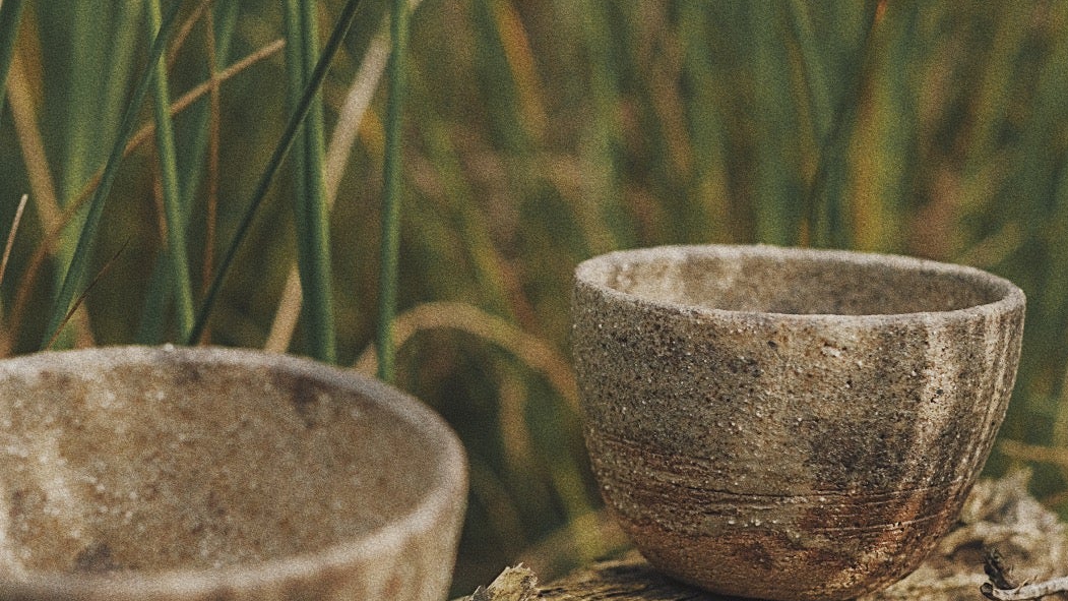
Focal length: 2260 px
Q: Quick one: depth of the small stoneware cup at (791, 407)? A rough figure will do.
A: 43 cm
Q: Quick one: depth of the thin dry stem at (332, 178)? A rough figure will do.
A: 62 cm
Q: Quick one: depth of the spot at (353, 424)? A rough figure will do.
A: 40 cm
Q: Quick one: depth of the spot at (294, 500)? A rough figure will do.
A: 41 cm
Q: Quick one: depth of the spot at (191, 460)? A rough figure will do.
A: 42 cm
